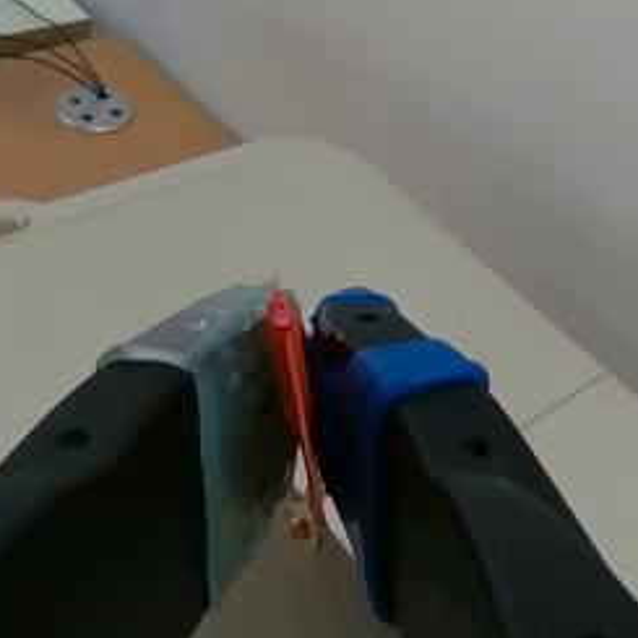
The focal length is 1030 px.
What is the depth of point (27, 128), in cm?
98.6
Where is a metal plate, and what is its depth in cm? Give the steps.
Pixel: (84, 113)
Endpoints: (58, 103), (130, 118)
Size in the image = √((130 - 58)² + (118 - 103)²) = 74 px
Physical size ≈ 7.2 cm
Distance = focal length · physical size / size in the image = 1030 · 7.2 / 74 = 100.2 cm
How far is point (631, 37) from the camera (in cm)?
66.7
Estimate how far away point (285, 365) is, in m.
0.12
